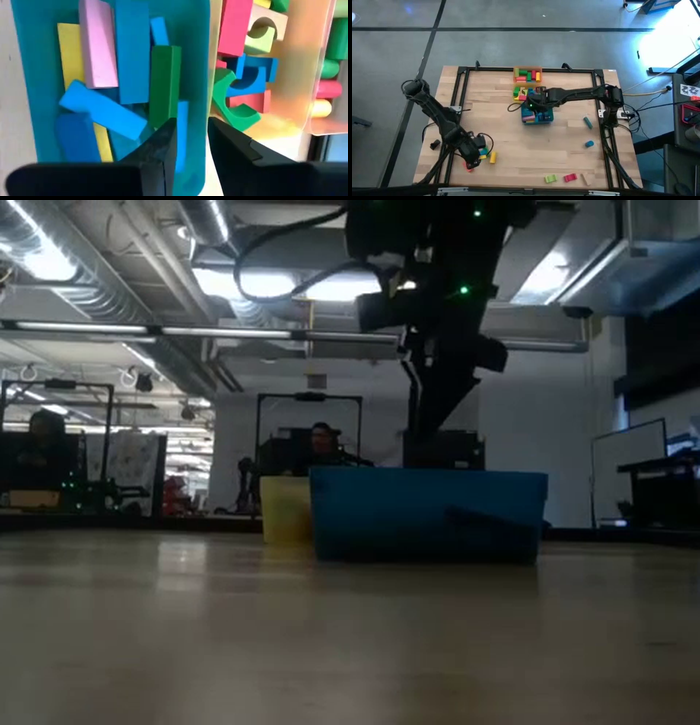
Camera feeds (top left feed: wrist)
1. How far should the hand move laterally to line up with the green bar located at 162,82? Give it in mm.
left: 21 mm
2. Would moving the gripper 40 mm in its pointing direction leave it still before the green bar located at 162,82?
yep
3. In the wrist camera image, does the gripper need to move up or down to point straight at the green bar located at 162,82?
up
